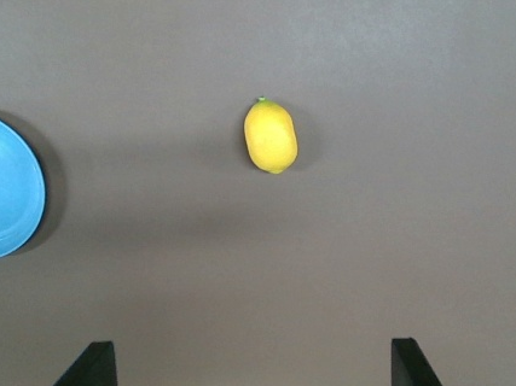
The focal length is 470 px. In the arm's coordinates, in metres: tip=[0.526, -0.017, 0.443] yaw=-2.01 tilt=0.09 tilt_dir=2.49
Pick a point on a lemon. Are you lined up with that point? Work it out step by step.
Lemon: at (271, 136)
Spot straight below the gripper: (279, 158)
Error right in the image ≈ -0.009 m
Error up in the image ≈ 0.026 m
Image right, in the arm's axes = (cos(yaw), sin(yaw)) = (cos(-2.01), sin(-2.01)) = (-0.425, -0.905)
Image up, in the arm's axes = (-sin(yaw), cos(yaw)) = (0.905, -0.425)
Move = error right × image right + error up × image up = -0.009 × (-0.425, -0.905) + 0.026 × (0.905, -0.425) = (0.027, -0.003) m
Goal = tip + move = (0.526, -0.017) + (0.027, -0.003) = (0.553, -0.020) m
Distance to move = √(0.027² + (-0.003)²) = 0.027 m
Lined up (within 0.02 m)? 0.027 ≥ 0.02, so no
